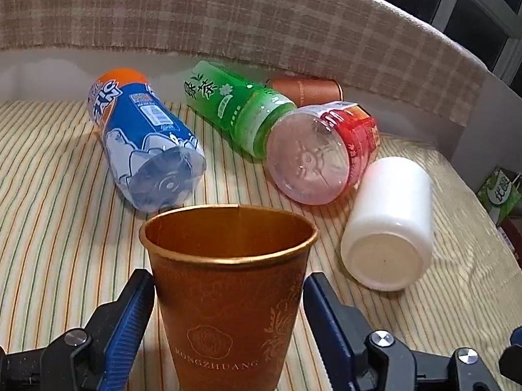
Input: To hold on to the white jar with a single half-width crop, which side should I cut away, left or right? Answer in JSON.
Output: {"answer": "left"}
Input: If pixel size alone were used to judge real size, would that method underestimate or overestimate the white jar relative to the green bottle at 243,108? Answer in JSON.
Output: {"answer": "overestimate"}
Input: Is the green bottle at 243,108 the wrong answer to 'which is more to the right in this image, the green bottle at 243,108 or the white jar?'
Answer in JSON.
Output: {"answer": "yes"}
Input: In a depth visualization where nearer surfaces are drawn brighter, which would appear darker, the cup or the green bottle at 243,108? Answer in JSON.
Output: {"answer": "the green bottle"}
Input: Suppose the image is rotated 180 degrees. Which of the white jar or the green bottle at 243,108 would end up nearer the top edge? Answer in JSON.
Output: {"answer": "the white jar"}
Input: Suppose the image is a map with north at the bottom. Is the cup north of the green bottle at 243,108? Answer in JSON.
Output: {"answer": "yes"}
